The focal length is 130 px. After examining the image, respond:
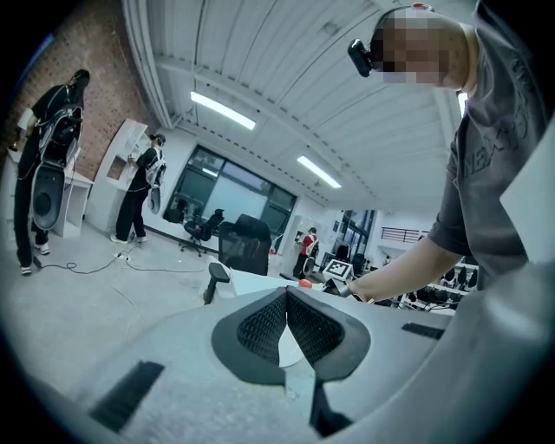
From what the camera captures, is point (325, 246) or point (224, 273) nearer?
point (224, 273)

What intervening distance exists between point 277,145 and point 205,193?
2.326 meters

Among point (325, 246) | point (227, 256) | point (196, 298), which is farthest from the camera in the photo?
point (325, 246)

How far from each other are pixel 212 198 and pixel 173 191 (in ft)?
3.452

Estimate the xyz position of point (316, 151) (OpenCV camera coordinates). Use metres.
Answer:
(0.662, -1.328, 2.240)

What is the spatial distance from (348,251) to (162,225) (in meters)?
6.550

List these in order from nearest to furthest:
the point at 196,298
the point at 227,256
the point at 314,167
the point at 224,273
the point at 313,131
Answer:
the point at 224,273 → the point at 227,256 → the point at 196,298 → the point at 313,131 → the point at 314,167

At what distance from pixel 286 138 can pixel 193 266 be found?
3.057m

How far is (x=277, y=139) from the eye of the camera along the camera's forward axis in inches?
100.71

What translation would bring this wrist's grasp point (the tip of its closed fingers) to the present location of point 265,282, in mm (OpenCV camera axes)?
(-90, 260, 536)

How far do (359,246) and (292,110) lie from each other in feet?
18.676

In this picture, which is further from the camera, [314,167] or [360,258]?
[360,258]

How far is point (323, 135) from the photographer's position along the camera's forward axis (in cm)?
203.0

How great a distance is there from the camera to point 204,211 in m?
3.322

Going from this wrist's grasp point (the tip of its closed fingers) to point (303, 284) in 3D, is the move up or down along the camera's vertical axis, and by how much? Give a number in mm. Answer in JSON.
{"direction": "down", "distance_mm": 287}

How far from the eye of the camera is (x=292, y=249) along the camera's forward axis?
3.820 metres

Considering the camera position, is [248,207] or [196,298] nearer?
[196,298]

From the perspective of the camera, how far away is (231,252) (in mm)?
1011

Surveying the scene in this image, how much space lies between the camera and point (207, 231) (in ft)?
9.145

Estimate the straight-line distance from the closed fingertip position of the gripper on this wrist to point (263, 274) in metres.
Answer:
1.157

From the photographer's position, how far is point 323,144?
7.286 ft

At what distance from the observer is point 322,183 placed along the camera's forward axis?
12.401 ft

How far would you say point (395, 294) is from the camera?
0.248m

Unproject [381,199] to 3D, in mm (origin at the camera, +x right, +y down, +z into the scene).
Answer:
(2788, -626, 3144)

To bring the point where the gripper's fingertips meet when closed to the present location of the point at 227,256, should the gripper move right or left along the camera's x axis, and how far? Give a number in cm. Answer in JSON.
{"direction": "left", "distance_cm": 43.8}

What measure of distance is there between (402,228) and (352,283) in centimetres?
635.3

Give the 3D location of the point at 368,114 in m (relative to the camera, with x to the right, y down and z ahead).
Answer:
(1.185, -1.473, 1.301)
